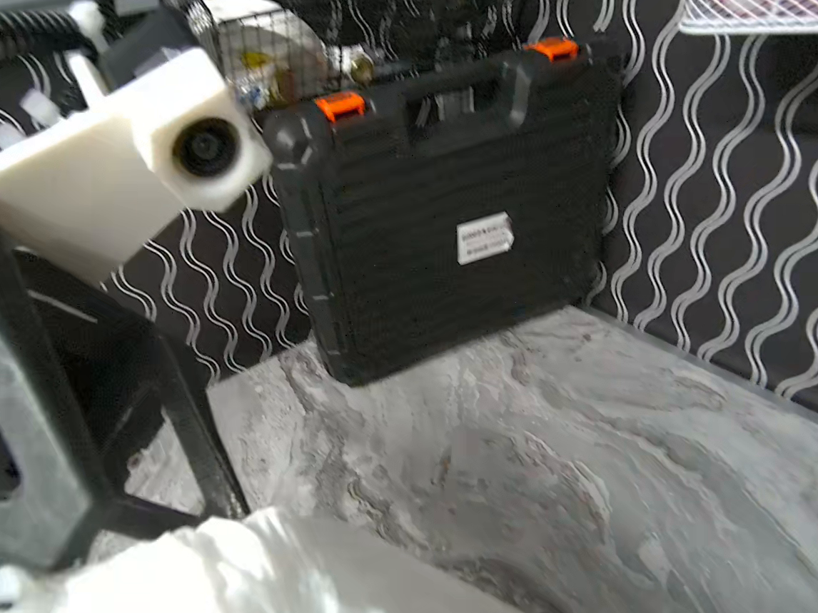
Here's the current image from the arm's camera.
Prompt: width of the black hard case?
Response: 14.2 inches

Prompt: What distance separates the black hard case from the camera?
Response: 17.7 inches

